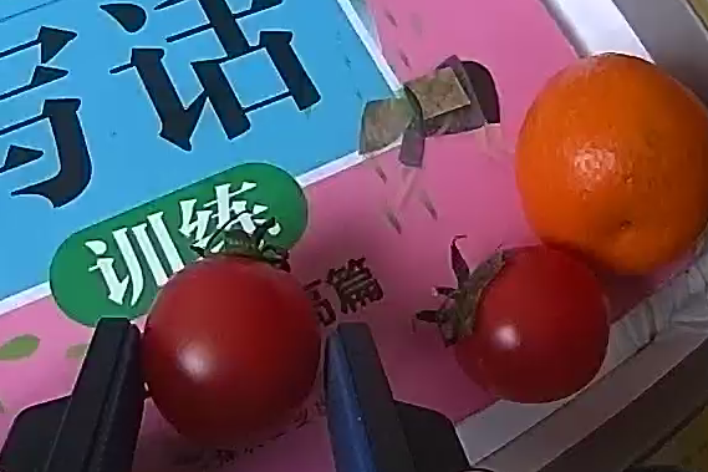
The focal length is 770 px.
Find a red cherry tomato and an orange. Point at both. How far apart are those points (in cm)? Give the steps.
Red cherry tomato: pixel (232, 335), depth ≈ 10.8 cm
Orange: pixel (619, 150), depth ≈ 12.3 cm
Difference across the image ≈ 7.2 cm
Depth difference = 12.3 - 10.8 = 1.5 cm
Straight-line distance = sqrt(difference across the image^2 + depth difference^2) = sqrt(7.2^2 + 1.5^2) = 7.4 cm
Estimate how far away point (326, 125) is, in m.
0.16
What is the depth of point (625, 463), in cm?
10.8
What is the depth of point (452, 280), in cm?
14.7
